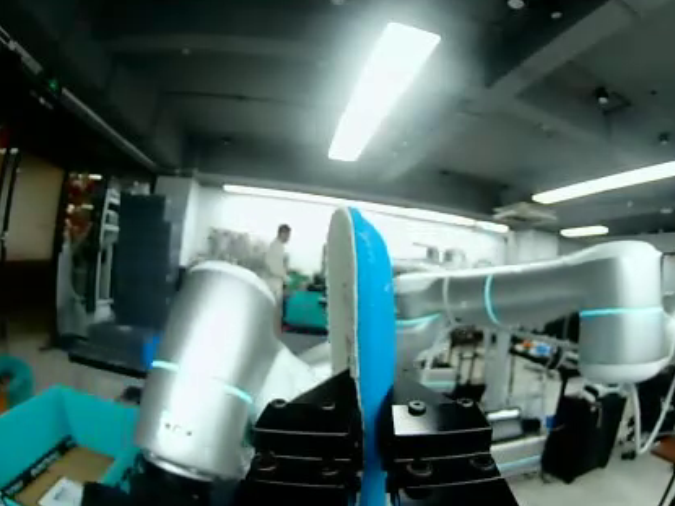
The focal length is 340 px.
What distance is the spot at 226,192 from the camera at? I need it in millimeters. 5352 mm
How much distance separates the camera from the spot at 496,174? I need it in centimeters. 460.1 cm
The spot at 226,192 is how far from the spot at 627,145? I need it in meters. 5.668 m
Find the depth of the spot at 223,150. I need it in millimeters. 5185 mm
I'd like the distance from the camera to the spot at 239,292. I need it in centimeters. 29.3 cm
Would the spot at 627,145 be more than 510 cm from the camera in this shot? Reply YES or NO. NO
